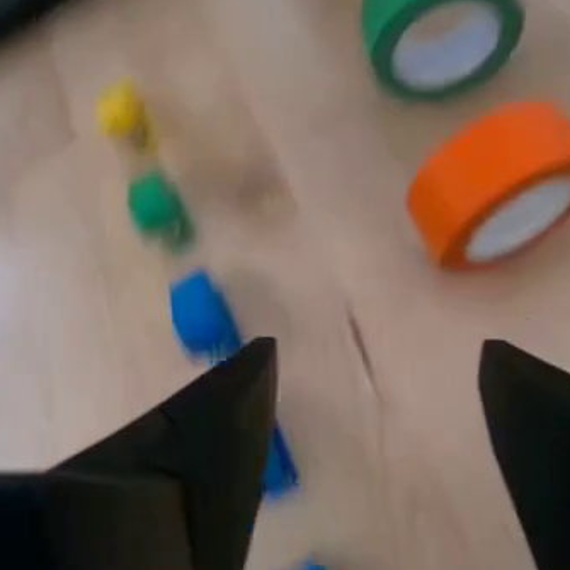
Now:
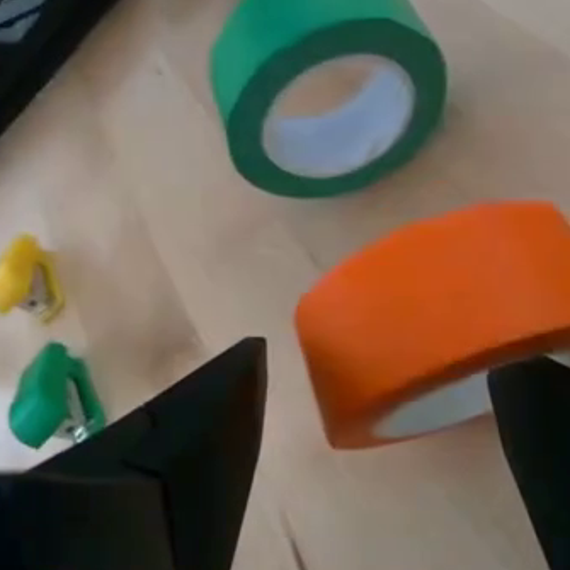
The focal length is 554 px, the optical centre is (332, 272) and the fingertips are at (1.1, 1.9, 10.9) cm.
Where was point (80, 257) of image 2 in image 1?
[176, 106]
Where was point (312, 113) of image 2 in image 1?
[424, 38]
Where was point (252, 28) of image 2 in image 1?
out of view
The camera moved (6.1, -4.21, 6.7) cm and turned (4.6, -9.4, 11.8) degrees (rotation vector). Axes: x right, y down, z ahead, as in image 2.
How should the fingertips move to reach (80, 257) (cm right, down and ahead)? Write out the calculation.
In image 1: (176, 106)
Lens distortion: small
Corrected for the turn = (176, 106) rotated by (-4.6, 9.4, -11.8) degrees = (248, 182)
Parallax in x = 248 - 80 = 168 px
Pixels from centre = 248 - 332 = -84 px
Depth = (focal length * move right - pixels from centre * move ahead) / parallax = (554 * 6.1 - (-84) * 6.7) / 168 = (3379.4 - (-562.8)) / 168 = 3942.2 / 168 = 23.5 cm
Right of the camera = (x - centre x) * depth / focal length = (80 - 332) * 23.5 / 554 = -10.7 cm
Down from the camera = (y - centre y) * depth / focal length = (257 - 272) * 23.5 / 554 = -0.6 cm
Offset = (right, down, depth) - fingertips = (-10.7, -0.6, 23.5) - (1.1, 1.9, 10.9) = (-11.8, -2.5, 12.6) cm
Is that point where the fingertips would close? no
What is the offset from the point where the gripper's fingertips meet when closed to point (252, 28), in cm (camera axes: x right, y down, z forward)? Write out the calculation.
In image 1: out of view, so can't triangulate
Estimated depth: about 13.0 cm
Right of the camera = (x - centre x) * depth / focal length = (252 - 332) * 13.0 / 554 = -1.9 cm
Down from the camera = (y - centre y) * depth / focal length = (28 - 272) * 13.0 / 554 = -5.7 cm
Offset = (right, down, depth) - fingertips = (-1.9, -5.7, 13.0) - (1.1, 1.9, 10.9) = (-3.0, -7.6, 2.1) cm
Is that point where the fingertips would close? no
